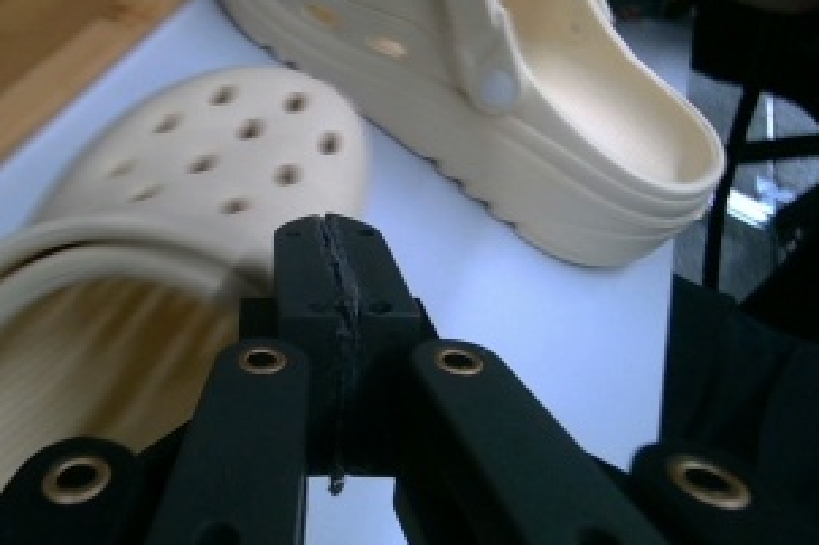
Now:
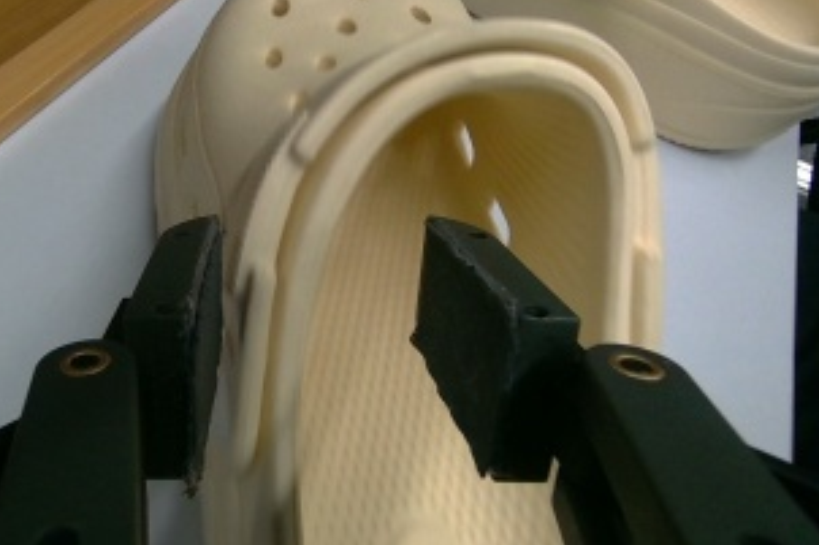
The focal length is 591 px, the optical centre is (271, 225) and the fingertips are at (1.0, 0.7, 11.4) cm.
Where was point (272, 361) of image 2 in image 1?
out of view
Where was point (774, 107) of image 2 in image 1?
[638, 233]
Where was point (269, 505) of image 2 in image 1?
out of view
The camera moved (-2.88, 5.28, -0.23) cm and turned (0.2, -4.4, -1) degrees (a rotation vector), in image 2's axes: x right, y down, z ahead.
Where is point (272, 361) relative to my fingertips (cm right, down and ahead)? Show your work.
Same point in image 1: out of view, so can't triangulate
Depth by eye ~ 9.4 cm
Right of the camera = (x - centre x) * depth / focal length = (272 - 271) * 9.4 / 591 = 0.0 cm
Down from the camera = (y - centre y) * depth / focal length = (361 - 225) * 9.4 / 591 = 2.2 cm
Offset = (right, down, depth) - fingertips = (0.0, 2.2, 9.4) - (1.0, 0.7, 11.4) = (-1.0, 1.5, -2.0) cm
Would closing now pinch that exact spot? yes
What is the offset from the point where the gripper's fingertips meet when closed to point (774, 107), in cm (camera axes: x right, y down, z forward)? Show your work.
Same point in image 1: (638, 233)
Lens distortion: small
Without the rotation = (638, 233) rotated by (-0.2, 4.4, 1) degrees = (704, 243)
Shift in y = 243 - 107 = 136 px
Pixels from centre = 243 - 225 = 18 px
Depth = (focal length * move down - pixels from centre * move ahead) / shift = (591 * 5.28 - 18 * (-0.23)) / 136 = (3120.48 - (-4.14)) / 136 = 3124.62 / 136 = 23.0 cm
Right of the camera ~ 19.8 cm
Down from the camera ~ -4.7 cm
Offset = (right, down, depth) - fingertips = (19.8, -4.7, 23.0) - (1.0, 0.7, 11.4) = (18.8, -5.4, 11.6) cm
Would closing now pinch that exact spot? no
